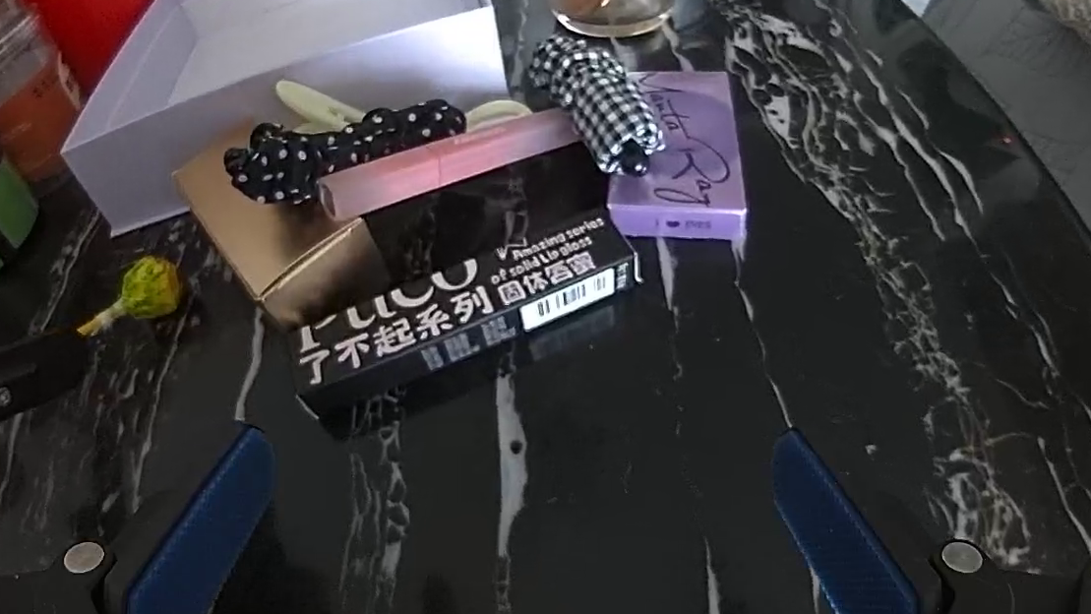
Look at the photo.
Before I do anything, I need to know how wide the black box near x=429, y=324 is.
2.9 cm
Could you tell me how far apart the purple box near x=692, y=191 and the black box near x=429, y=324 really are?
10.4 cm
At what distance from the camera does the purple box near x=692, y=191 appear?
21.2 cm
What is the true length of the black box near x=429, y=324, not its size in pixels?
11.5 cm
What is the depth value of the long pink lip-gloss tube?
19.2 cm
